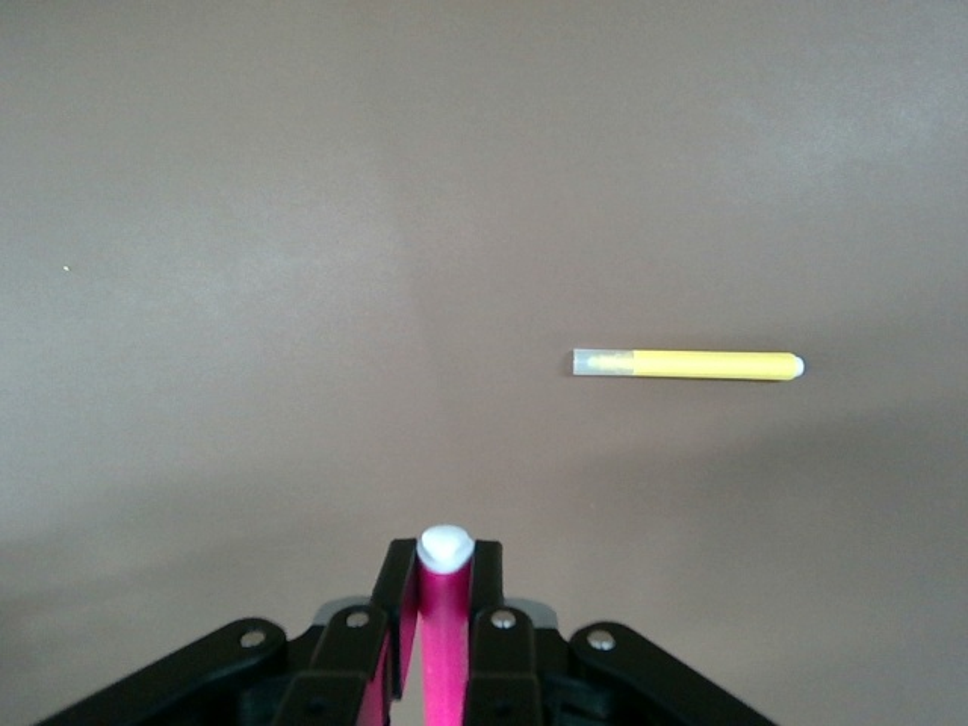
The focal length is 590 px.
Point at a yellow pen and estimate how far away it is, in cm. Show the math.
Position in the image: (654, 363)
Edges: (573, 361), (803, 367)
Size in the image = √((803 − 573)² + (367 − 361)²) = 230 px
Physical size ≈ 13.1 cm
Depth = focal length × physical size / size in the image = 590 × 13.1 / 230 = 33.6 cm
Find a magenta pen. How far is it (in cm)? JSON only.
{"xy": [445, 548], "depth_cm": 14.7}
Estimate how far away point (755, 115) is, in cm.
33.2
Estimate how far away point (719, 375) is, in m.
0.34
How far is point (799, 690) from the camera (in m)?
0.37
